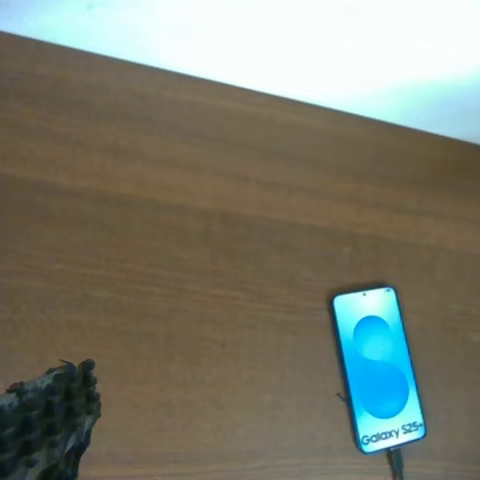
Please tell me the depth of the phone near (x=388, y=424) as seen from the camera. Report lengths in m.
0.432 meters

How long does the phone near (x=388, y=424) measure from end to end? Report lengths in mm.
157 millimeters

